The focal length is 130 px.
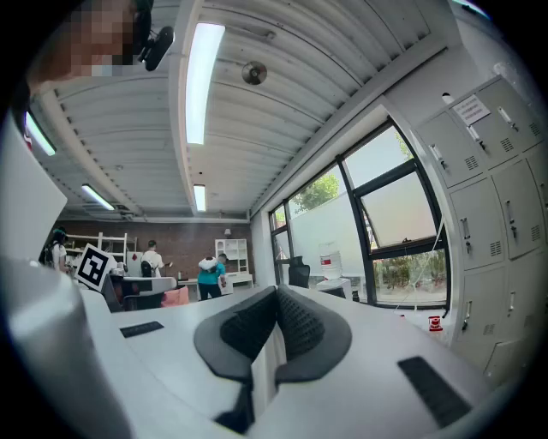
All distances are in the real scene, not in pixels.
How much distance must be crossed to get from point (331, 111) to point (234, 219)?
441.8 centimetres

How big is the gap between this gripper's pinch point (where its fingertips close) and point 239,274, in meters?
4.79

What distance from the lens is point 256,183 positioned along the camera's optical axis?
3239 mm

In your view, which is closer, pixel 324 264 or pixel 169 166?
pixel 324 264

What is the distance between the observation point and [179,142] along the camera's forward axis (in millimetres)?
1437

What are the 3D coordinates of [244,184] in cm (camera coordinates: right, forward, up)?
(-81.5, 324.3, 92.9)

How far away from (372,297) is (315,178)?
92.37 inches

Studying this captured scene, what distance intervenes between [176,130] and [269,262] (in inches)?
154.81

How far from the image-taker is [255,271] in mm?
4793

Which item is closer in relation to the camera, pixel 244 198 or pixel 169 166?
pixel 169 166

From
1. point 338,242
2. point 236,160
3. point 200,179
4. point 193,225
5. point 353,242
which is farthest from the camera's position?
point 193,225

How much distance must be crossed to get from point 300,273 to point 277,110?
8.361 ft

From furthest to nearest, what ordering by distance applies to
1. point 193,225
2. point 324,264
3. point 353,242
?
point 193,225, point 353,242, point 324,264

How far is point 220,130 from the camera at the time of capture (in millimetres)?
1671

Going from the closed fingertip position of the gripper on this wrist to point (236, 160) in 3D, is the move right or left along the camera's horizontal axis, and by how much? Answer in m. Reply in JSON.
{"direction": "left", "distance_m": 0.766}

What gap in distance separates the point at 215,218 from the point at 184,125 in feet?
11.63

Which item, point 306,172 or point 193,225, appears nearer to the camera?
point 306,172

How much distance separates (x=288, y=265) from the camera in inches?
146.27

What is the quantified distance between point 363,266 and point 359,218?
2.422 feet

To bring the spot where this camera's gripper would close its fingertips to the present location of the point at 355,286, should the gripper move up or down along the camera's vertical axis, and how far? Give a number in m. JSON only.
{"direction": "down", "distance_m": 1.017}

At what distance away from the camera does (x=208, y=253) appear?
4.31m

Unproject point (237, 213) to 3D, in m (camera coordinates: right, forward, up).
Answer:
(-1.546, 5.107, 0.269)

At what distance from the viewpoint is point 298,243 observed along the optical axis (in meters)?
3.13

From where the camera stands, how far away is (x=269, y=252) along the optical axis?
414.7 centimetres

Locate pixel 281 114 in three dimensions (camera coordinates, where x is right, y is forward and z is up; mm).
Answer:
(78, 1564, 1531)

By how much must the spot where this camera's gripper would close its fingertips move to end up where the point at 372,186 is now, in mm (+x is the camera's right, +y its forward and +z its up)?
(1352, 1435, 531)

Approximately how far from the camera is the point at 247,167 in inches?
103.45
